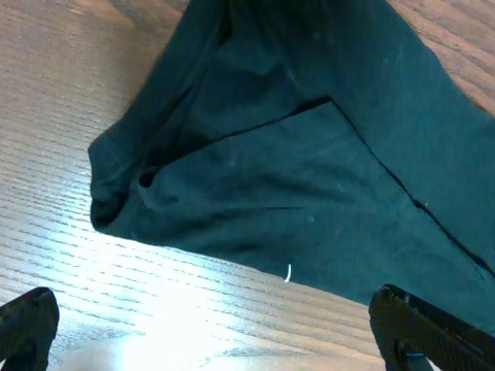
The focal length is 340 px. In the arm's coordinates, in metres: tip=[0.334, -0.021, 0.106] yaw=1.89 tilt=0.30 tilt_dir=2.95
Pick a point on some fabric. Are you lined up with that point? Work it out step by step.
Fabric: pixel (300, 150)
Where the gripper would land: (186, 204)
Offset right in the image ≈ 0.072 m
Offset up in the image ≈ 0.033 m
Image right, in the arm's axes = (cos(yaw), sin(yaw)) = (cos(1.89), sin(1.89)) = (-0.314, 0.949)
Image up, in the arm's axes = (-sin(yaw), cos(yaw)) = (-0.949, -0.314)
Move = offset right · image right + offset up · image up = 0.072 · (-0.314, 0.949) + 0.033 · (-0.949, -0.314) = (-0.054, 0.058) m
Target = tip + move = (0.334, -0.021) + (-0.054, 0.058) = (0.280, 0.037) m
Length of the move = √((-0.054)² + 0.058²) = 0.079 m
Lined up (within 0.02 m)? 0.079 ≥ 0.02, so no
